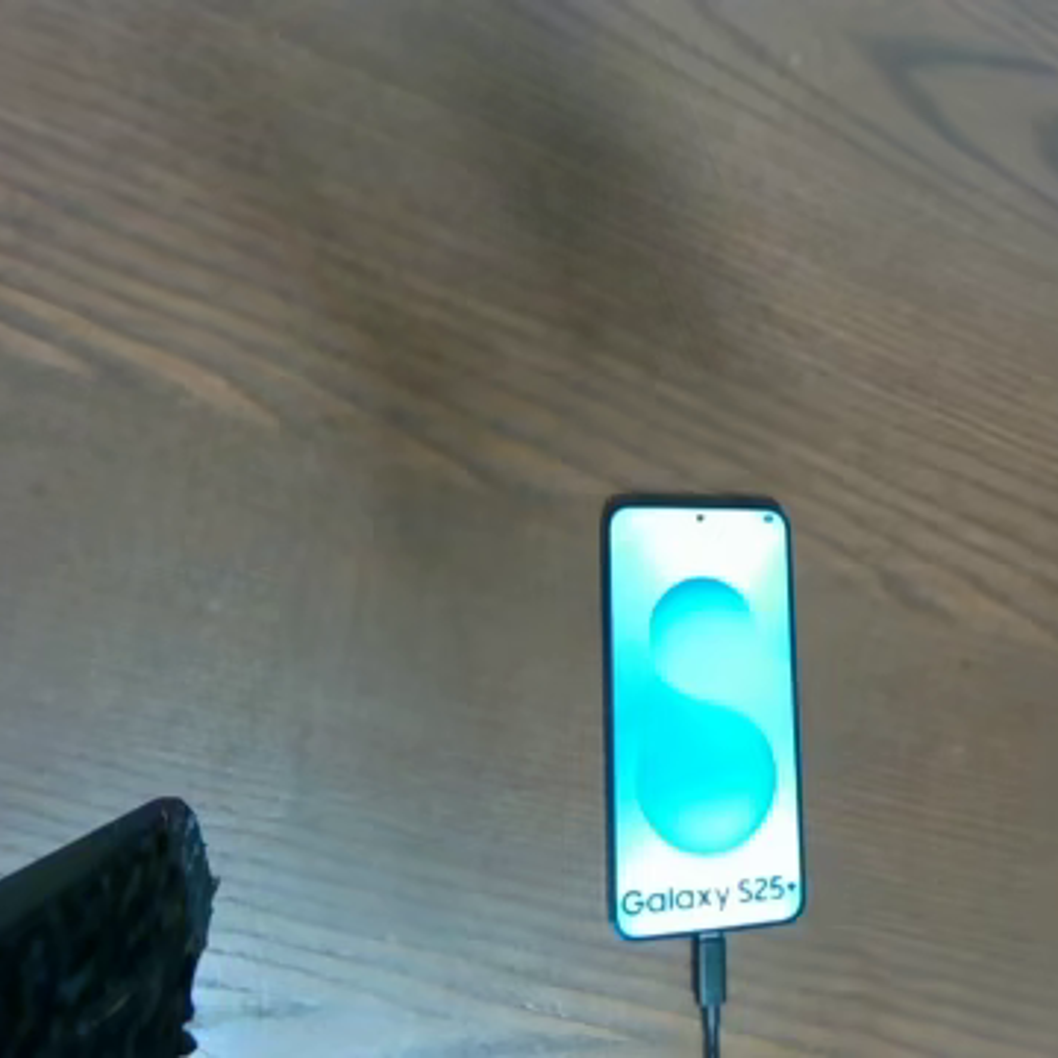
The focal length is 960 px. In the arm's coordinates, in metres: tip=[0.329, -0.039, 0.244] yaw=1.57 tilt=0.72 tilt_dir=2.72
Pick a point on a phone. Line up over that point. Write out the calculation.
Phone: pixel (697, 548)
Spot straight below the gripper: (410, 756)
Gap right in the picture ≈ 0.101 m
Gap up in the picture ≈ 0.078 m
Picture right, in the arm's axes = (cos(yaw), sin(yaw)) = (cos(1.57), sin(1.57)) = (0.001, 1.000)
Picture up, in the arm's axes = (-sin(yaw), cos(yaw)) = (-1.000, 0.001)
Move = gap right × picture right + gap up × picture up = 0.101 × (0.001, 1.000) + 0.078 × (-1.000, 0.001) = (-0.078, 0.101) m
Goal = tip + move = (0.329, -0.039) + (-0.078, 0.101) = (0.251, 0.062) m
Length of the move = √((-0.078)² + 0.101²) = 0.128 m
Lined up to begin with (within 0.02 m)? 0.128 ≥ 0.02, so no
